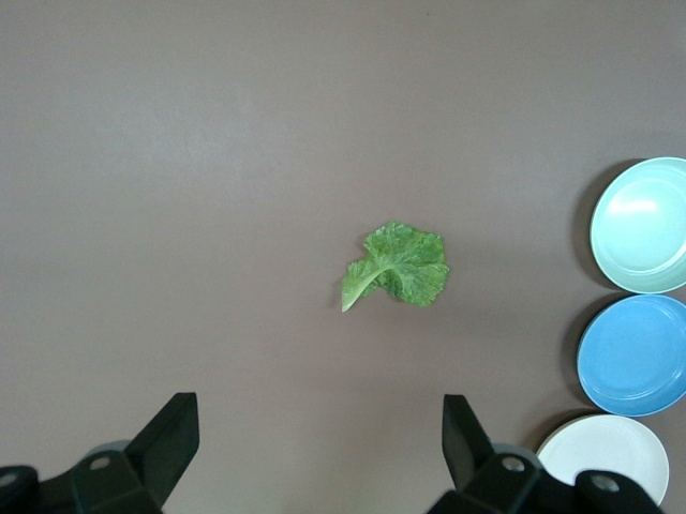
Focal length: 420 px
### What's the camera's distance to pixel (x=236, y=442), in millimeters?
654 millimeters.

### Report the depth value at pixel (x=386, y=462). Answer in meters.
0.670 meters.

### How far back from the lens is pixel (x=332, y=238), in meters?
0.608 meters.

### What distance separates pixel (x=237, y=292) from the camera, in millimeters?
615 millimeters.

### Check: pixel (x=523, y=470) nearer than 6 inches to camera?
Yes.

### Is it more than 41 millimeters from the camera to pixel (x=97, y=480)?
Yes.

